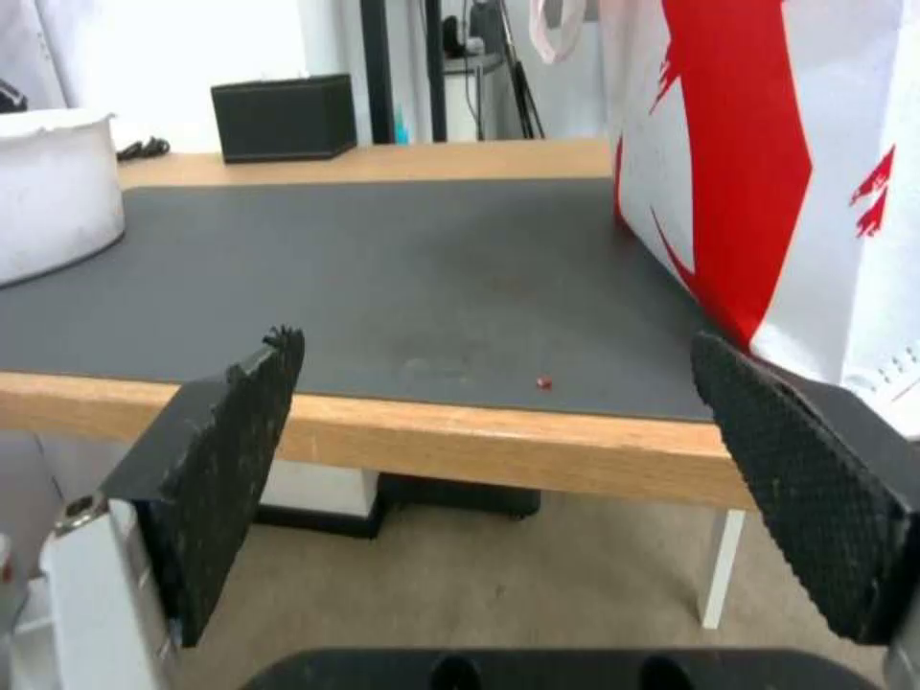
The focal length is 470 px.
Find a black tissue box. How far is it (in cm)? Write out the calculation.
Pixel: (292, 118)
Opposite edges: (218, 126), (354, 114)
Apparent span = sqrt((354 - 218)^2 + (126 - 114)^2) = 137 px
Physical span ≈ 22.8 cm
Depth = focal length * physical span / apparent span = 470 * 22.8 / 137 = 78.2 cm
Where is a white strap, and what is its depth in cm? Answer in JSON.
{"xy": [554, 51], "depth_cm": 28.0}
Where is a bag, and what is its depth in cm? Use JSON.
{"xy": [765, 116], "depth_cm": 19.6}
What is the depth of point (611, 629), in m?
1.014
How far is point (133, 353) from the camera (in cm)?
32.0
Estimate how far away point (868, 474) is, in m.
0.073
